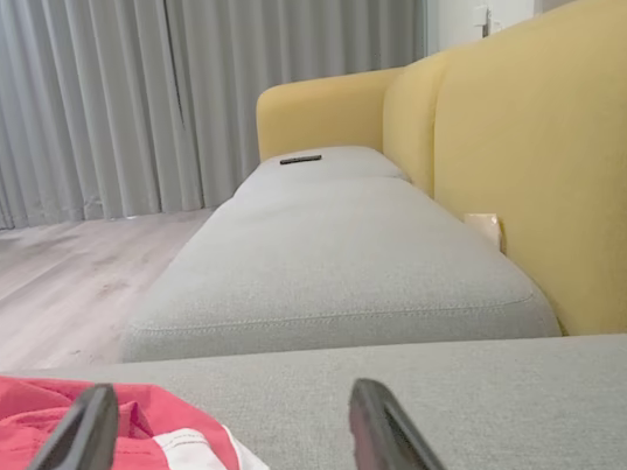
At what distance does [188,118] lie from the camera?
3.97 meters

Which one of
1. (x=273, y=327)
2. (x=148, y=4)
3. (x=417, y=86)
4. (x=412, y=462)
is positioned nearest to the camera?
(x=412, y=462)

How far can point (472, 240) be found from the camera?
3.084 feet

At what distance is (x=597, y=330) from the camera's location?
706 millimetres

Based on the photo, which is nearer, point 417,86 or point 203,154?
point 417,86

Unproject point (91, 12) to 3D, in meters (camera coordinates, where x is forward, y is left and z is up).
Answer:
(3.823, 1.417, 1.412)

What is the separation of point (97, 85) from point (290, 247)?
136.10 inches

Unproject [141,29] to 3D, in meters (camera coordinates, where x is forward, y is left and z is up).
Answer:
(3.848, 1.099, 1.293)

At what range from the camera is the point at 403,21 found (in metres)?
3.89

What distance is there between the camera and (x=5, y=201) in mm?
4046

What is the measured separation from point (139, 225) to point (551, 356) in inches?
132.81

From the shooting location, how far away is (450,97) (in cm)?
156.9

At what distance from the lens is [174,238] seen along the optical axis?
10.098ft

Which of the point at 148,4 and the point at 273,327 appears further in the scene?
the point at 148,4

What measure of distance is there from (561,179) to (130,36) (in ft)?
11.82

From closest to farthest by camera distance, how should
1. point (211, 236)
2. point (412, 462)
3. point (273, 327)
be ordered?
point (412, 462) < point (273, 327) < point (211, 236)

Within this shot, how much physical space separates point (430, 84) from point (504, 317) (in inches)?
48.23

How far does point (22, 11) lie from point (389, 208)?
359.1cm

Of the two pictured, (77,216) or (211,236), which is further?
(77,216)

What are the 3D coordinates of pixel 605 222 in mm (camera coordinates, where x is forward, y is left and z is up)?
(688, -314, 9)

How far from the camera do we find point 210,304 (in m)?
0.74

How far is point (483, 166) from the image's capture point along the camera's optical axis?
1.20 metres

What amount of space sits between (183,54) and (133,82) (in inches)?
14.79
